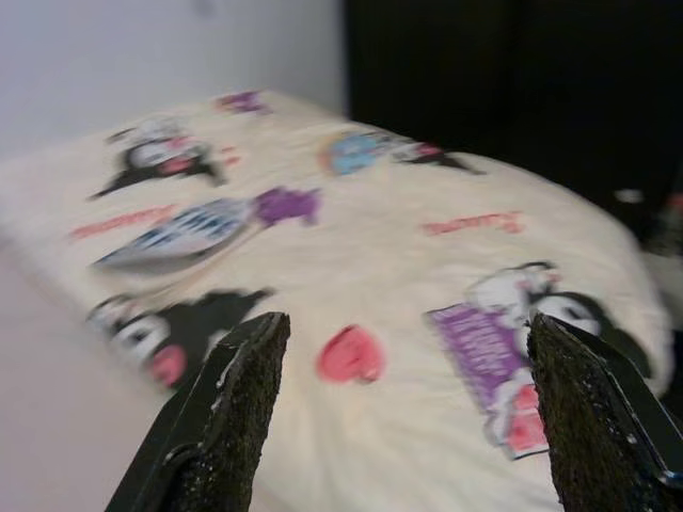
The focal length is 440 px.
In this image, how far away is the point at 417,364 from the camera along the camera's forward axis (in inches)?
17.75

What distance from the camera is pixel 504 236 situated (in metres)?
0.599

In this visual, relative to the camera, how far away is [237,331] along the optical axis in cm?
10.4

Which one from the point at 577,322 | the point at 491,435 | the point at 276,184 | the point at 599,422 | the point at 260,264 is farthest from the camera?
the point at 276,184

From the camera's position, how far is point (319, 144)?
0.820 meters

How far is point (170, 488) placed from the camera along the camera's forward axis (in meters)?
0.062

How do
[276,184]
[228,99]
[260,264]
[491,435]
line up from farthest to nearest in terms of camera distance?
[228,99]
[276,184]
[260,264]
[491,435]

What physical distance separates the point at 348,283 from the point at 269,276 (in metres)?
0.102

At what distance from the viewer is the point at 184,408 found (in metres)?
0.073

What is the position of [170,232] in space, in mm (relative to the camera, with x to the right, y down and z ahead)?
(-250, -33, 619)

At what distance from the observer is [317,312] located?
51.2 centimetres

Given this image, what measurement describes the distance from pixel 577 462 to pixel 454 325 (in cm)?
40.9

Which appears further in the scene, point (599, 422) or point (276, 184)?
point (276, 184)

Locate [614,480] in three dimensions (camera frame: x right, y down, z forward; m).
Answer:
(0.044, 0.037, 0.071)

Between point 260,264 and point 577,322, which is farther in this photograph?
point 260,264

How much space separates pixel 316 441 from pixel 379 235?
1.005 ft

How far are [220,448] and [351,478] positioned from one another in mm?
342

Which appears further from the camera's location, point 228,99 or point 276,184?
point 228,99

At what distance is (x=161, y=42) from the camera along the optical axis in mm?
835

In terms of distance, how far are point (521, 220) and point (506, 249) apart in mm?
79

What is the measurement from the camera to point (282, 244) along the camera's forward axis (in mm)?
605

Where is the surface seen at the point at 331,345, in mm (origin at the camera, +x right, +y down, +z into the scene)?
(-15, 98, 475)

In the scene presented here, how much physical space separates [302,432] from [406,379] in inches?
4.51
